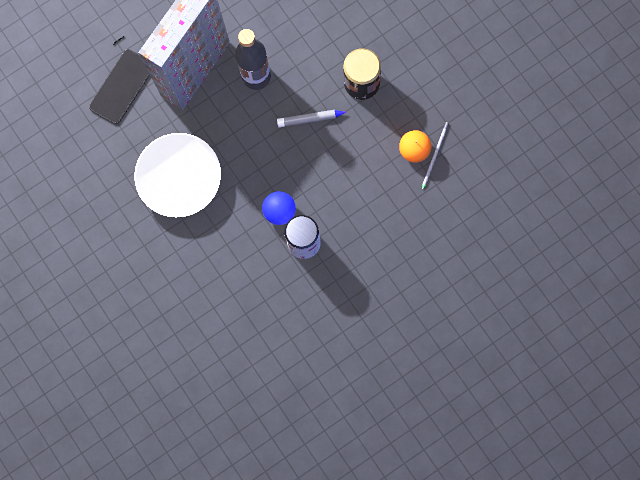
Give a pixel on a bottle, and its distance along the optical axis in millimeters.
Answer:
(252, 61), 2313 millimeters

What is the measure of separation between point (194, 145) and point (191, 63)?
175 mm

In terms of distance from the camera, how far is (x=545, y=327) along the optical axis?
2.357 meters

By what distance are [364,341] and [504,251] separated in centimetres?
33.3

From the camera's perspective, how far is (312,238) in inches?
89.74

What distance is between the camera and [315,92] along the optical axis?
8.070 feet

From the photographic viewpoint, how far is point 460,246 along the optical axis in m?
2.392

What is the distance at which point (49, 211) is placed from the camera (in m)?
2.429

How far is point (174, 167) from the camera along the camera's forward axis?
2.435 m

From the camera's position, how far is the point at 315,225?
2.284 meters

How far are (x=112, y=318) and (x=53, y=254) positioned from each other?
0.589 feet

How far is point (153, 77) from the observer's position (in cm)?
232.6

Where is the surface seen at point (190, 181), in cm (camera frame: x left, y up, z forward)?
(26.3, 11.9, 242.8)

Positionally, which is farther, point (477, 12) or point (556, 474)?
point (477, 12)

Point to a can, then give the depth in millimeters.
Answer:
(302, 236), 2281 millimeters

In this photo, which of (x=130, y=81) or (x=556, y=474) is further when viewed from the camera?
(x=130, y=81)

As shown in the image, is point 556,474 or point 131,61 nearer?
point 556,474

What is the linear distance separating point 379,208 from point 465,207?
17.3cm

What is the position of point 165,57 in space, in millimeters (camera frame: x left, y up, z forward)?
(283, 335, 2197)
